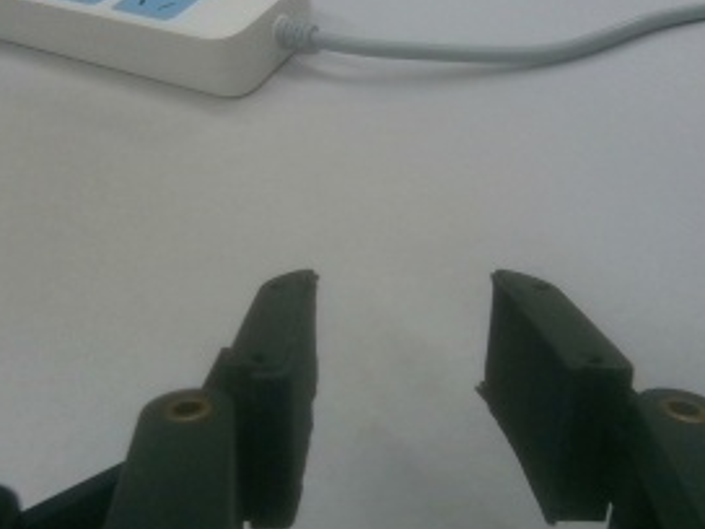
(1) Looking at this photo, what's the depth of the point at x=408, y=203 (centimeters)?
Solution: 20.1
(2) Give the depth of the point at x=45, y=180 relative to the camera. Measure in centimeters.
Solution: 22.2
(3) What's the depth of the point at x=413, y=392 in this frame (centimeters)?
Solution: 15.4
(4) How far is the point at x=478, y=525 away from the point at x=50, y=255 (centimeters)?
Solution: 16.3
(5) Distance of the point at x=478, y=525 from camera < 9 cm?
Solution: No
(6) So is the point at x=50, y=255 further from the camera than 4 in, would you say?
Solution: Yes
